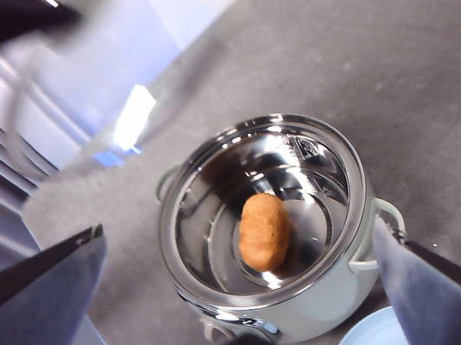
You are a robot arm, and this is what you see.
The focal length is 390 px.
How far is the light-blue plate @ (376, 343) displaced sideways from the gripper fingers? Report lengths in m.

0.02 m right.

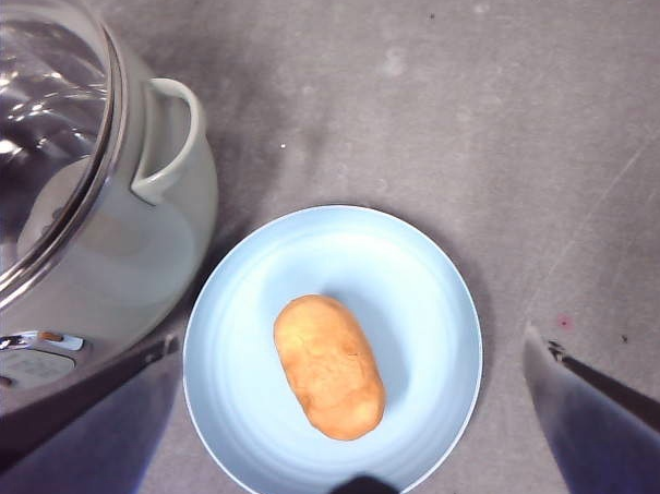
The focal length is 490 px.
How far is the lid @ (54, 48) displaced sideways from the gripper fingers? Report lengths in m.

0.20 m left.

